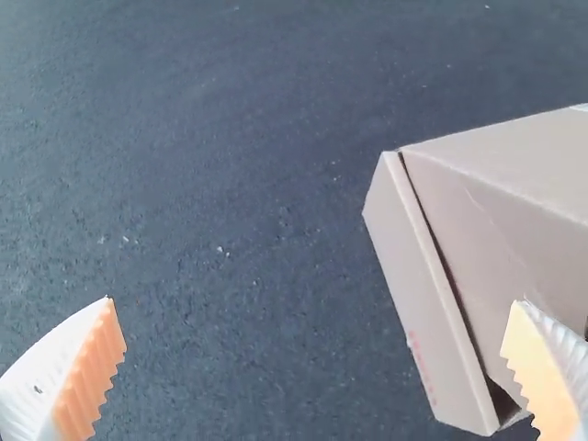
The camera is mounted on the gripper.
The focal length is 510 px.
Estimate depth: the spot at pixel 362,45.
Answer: approximately 0.33 m
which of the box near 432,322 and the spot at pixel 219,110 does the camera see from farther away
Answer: the spot at pixel 219,110
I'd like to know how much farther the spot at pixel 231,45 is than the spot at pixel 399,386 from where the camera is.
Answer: approximately 0.06 m
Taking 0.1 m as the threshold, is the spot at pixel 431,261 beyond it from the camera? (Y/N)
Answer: Y
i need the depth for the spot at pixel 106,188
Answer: approximately 0.29 m
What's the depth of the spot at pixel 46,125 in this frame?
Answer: approximately 0.31 m
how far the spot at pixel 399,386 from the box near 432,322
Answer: approximately 0.07 m
